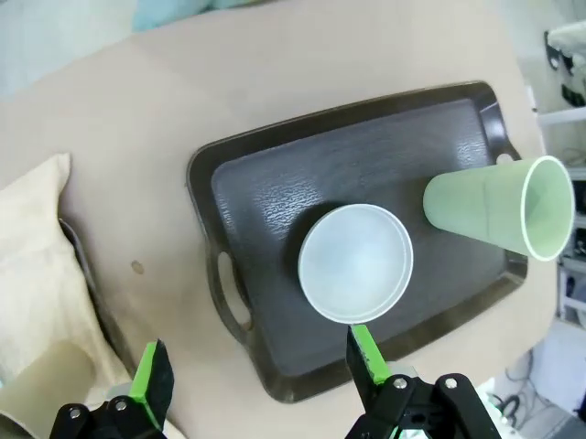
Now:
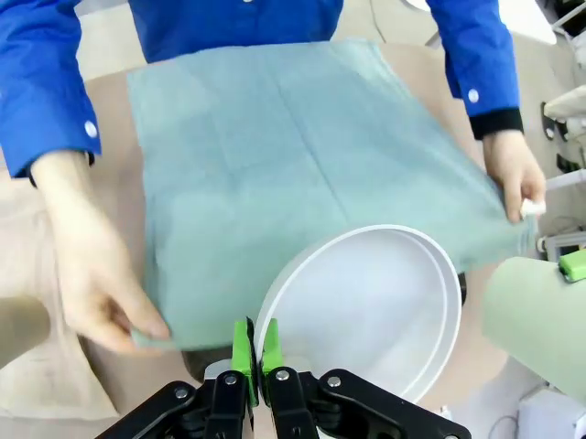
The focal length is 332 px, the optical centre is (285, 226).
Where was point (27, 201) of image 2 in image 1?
[30, 237]
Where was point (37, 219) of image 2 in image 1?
[50, 254]
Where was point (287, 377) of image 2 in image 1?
on the gripper
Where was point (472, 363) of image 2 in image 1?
[525, 328]
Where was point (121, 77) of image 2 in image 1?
[122, 48]
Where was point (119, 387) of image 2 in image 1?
[188, 416]
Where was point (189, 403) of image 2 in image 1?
on the gripper
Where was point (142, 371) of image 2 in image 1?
[212, 397]
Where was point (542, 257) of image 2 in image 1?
hidden
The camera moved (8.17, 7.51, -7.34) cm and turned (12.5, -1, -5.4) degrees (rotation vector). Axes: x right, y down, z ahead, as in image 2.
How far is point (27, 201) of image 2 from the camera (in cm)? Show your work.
Same point in image 1: (30, 237)
Lens distortion: too large to triangulate
Estimated depth ≈ 33.8 cm
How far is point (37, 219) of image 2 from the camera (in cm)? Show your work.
Same point in image 1: (50, 254)
Lens distortion: too large to triangulate
Estimated depth ≈ 34.8 cm
